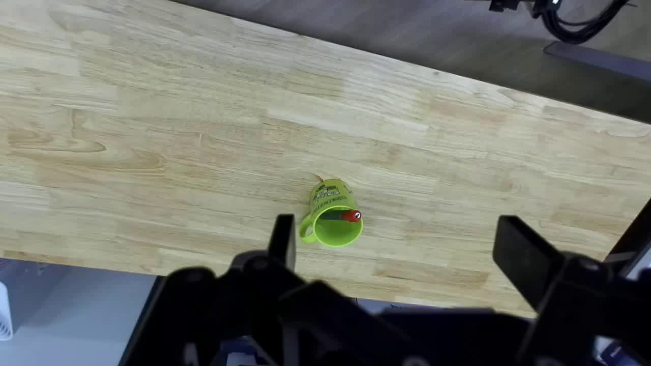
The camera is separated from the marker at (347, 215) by 0.620 meters.
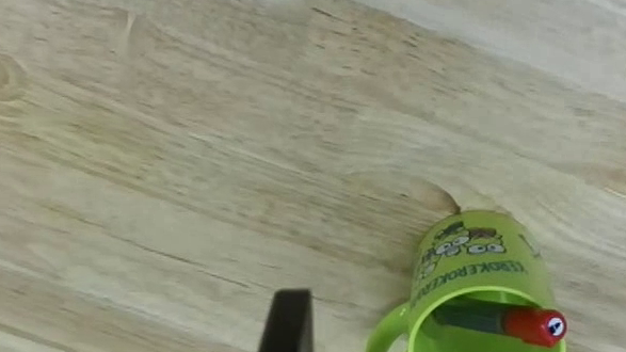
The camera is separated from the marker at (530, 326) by 0.391 meters.
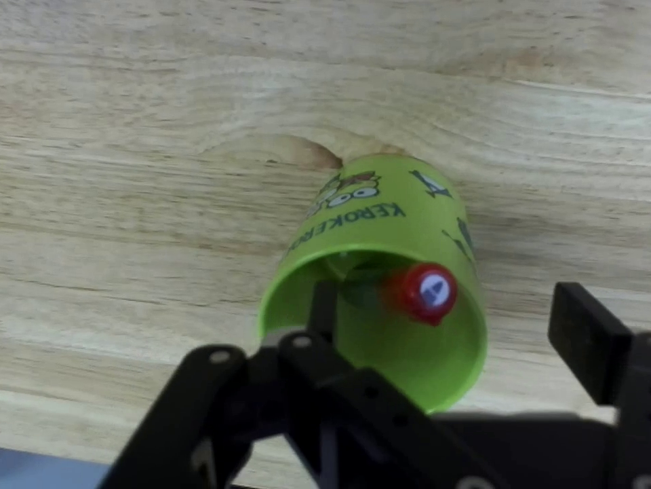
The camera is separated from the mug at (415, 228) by 0.175 meters.
